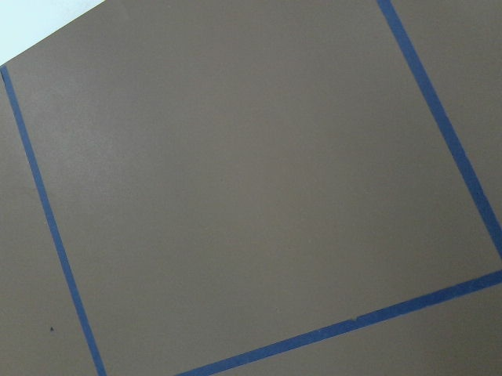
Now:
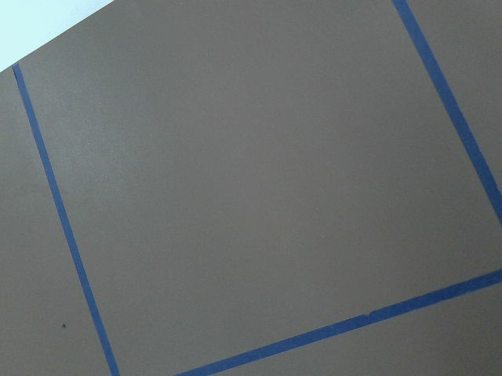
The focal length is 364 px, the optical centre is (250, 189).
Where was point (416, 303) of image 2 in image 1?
[403, 308]
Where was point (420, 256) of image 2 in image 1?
[407, 261]
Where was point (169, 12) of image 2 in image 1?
[158, 14]
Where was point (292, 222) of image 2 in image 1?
[279, 226]
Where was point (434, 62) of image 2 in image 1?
[421, 66]
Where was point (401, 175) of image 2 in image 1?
[388, 180]
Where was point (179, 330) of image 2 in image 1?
[166, 334]
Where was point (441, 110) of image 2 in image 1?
[428, 114]
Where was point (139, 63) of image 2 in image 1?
[127, 66]
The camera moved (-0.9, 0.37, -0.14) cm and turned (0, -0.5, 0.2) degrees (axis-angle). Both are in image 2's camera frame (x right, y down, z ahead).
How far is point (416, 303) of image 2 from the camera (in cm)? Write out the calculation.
Match in image 1: (403, 308)
Lens distortion: small
With the camera's turn undone = (403, 308) rotated by (0, 0.5, -0.2) degrees = (407, 308)
Disparity in x = 407 - 416 = -9 px, too small to triangulate
Depth ≈ 31.4 cm
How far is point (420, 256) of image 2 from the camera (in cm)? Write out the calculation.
Match in image 1: (407, 261)
Lens distortion: small
With the camera's turn undone = (407, 261) rotated by (0, 0.5, -0.2) degrees = (411, 261)
Disparity in x = 411 - 420 = -9 px, too small to triangulate
Depth ≈ 31.4 cm
